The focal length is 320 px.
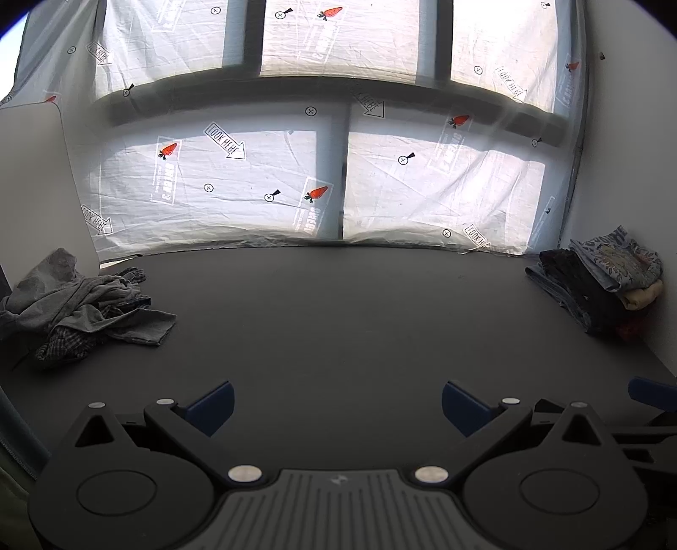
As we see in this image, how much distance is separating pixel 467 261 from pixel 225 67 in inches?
36.84

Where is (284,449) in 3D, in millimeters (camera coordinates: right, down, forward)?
(-72, 189, 393)

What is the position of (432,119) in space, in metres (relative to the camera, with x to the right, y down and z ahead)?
(0.272, -0.549, 0.766)

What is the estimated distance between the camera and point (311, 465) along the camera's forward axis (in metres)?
0.376

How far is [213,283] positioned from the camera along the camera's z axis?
2.471ft

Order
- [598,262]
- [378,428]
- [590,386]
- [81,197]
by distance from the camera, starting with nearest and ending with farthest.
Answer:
[378,428] < [590,386] < [598,262] < [81,197]

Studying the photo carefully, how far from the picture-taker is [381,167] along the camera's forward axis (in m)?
0.849

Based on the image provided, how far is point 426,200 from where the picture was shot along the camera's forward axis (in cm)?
92.8

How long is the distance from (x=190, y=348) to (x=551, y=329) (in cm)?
81.7

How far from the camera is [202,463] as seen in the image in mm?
64

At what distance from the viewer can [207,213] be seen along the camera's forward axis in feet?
2.949

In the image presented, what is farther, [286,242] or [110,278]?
[286,242]

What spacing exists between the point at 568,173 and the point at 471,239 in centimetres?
49.2

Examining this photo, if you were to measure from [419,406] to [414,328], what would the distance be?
0.206 m

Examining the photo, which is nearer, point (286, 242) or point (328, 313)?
point (328, 313)

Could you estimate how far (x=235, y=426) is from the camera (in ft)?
1.363

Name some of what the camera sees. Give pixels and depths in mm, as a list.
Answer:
- backlit sheet [262,177]: 846 mm
- dark table [338,322]: 644 mm

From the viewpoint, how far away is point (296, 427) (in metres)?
0.426
